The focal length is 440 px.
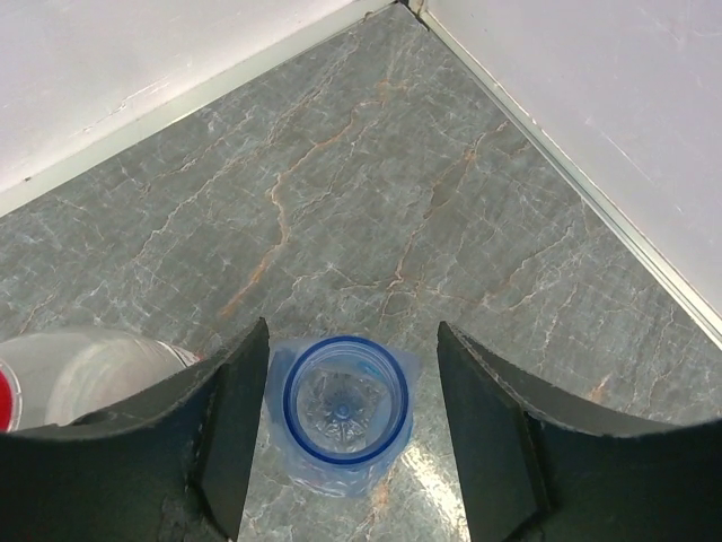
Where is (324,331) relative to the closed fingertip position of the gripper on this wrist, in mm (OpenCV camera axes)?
(-23, 23, 174)

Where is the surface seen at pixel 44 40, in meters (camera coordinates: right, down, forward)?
(-0.212, -0.156, 0.294)

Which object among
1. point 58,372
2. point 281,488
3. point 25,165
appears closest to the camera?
point 58,372

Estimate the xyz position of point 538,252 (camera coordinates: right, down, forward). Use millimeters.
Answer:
(142, -15, 346)

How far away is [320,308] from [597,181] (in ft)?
0.878

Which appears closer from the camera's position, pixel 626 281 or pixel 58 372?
pixel 58 372

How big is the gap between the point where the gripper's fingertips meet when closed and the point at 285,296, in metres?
0.188

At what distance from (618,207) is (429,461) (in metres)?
0.266

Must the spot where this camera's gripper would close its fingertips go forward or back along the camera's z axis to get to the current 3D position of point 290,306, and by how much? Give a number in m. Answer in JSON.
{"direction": "forward", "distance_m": 0.178}

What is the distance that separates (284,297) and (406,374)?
0.346ft

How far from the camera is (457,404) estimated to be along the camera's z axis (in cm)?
12.1

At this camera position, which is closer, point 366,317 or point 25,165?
point 366,317

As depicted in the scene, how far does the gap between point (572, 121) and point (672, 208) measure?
0.111 metres

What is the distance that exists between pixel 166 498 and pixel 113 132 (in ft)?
1.271

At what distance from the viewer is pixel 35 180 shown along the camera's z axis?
35.8 cm

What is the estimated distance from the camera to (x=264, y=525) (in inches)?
11.19

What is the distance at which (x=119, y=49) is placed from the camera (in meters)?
0.330

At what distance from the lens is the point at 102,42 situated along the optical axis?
31.7 centimetres

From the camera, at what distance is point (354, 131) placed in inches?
14.72

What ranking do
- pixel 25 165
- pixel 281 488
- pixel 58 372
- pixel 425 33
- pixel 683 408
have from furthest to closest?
pixel 425 33 → pixel 25 165 → pixel 683 408 → pixel 281 488 → pixel 58 372

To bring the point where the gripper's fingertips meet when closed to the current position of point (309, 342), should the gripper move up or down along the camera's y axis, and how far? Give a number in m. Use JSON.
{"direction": "down", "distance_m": 0.031}

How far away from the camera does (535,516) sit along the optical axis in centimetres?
7.0

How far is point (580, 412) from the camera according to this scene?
76mm

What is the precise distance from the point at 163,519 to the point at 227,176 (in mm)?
320

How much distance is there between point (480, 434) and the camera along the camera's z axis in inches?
3.95

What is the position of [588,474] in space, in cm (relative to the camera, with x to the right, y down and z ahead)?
(2.8, 2.5, 5.4)
